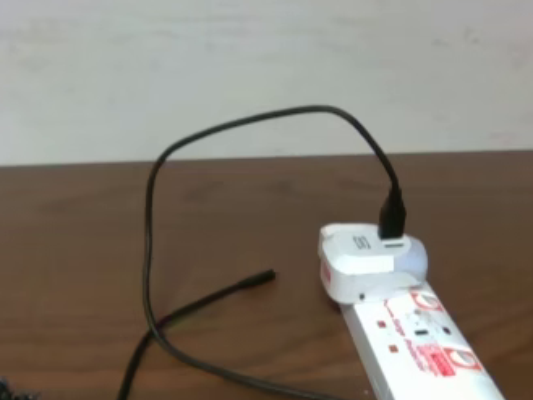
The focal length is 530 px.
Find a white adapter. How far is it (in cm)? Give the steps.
Location: (370, 266)
Opposite edges: (321, 263), (426, 263)
Apparent size = 426 − 321 = 105 px
True size ≈ 7.1 cm
Distance = focal length × true size ÷ apparent size = 530 × 7.1 ÷ 105 = 35.8 cm
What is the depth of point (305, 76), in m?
0.56
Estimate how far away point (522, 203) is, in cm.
51.1
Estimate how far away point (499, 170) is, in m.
0.57
